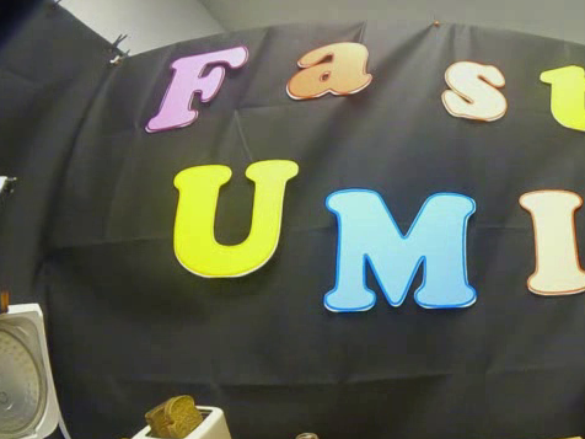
[request] I want to know how far the surface at x=483, y=128 is from the camera. Use cm.
[reply] 93.9
[request] Hey, which is nearer the camera, the surface at x=447, y=417 or the surface at x=293, y=189?
[reply] surface at x=447, y=417
[request] What is the distance between the camera and the surface at x=546, y=158? Use cm.
[reply] 86.9
[request] How far does the camera sit from the surface at x=536, y=139? Use cm.
[reply] 89.3
[request] Give me the depth of the surface at x=376, y=359. Use cm.
[reply] 83.9
[request] Range to the surface at x=516, y=405? Use cm.
[reply] 69.9
